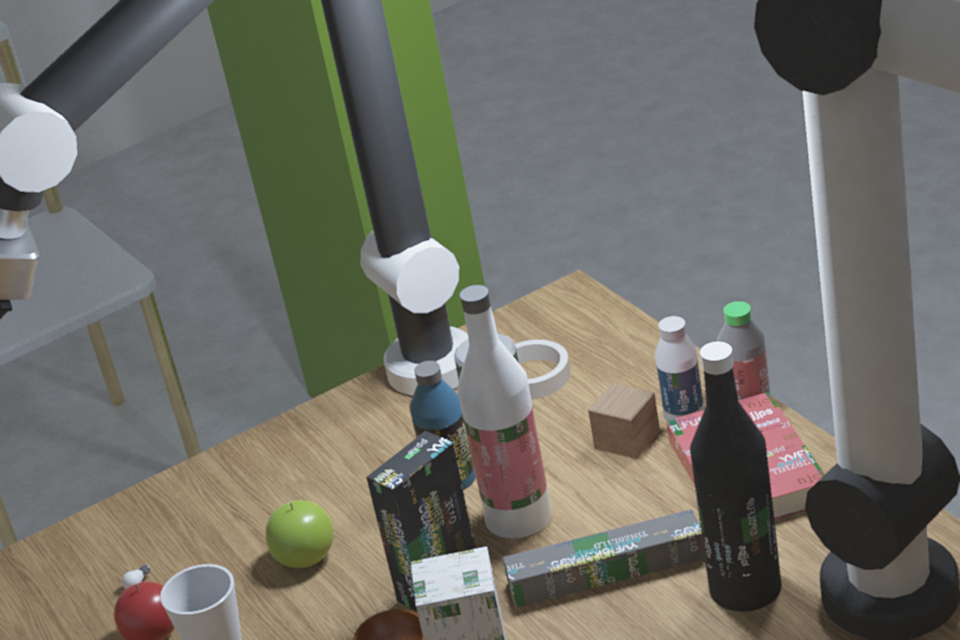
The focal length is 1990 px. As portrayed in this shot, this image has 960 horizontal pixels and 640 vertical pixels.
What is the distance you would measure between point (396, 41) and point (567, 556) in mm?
1317

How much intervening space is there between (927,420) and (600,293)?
1.202 meters

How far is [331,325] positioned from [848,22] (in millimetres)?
2157

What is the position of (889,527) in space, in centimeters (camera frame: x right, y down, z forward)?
(38.8, 19.7, 188.7)

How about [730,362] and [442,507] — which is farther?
[442,507]

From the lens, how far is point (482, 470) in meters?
2.169

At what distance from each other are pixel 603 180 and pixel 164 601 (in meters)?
2.594

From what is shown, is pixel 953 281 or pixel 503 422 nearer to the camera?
pixel 503 422

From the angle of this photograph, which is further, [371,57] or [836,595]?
[371,57]

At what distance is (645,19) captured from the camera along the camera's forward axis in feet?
17.032

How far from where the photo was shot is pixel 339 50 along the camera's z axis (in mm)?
2243

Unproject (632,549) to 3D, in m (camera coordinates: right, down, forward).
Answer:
(0.161, 0.242, 2.102)

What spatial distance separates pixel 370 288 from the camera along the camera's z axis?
3.406m

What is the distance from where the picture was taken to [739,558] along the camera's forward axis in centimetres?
200.8

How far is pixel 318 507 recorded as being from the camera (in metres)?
2.216

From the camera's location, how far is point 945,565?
2003 millimetres

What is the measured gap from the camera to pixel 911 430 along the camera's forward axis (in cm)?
188.0
